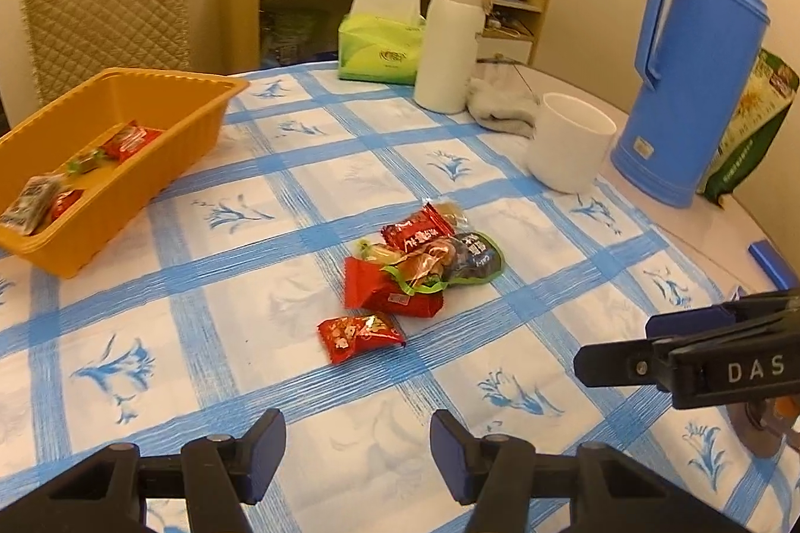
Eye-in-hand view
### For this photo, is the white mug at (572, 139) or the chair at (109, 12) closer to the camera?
The white mug.

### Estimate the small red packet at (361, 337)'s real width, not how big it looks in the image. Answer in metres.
0.024 metres.

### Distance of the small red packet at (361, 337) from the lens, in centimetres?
25.9 centimetres.

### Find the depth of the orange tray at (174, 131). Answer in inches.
12.2 inches.

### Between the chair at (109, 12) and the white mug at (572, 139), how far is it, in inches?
42.2 inches.

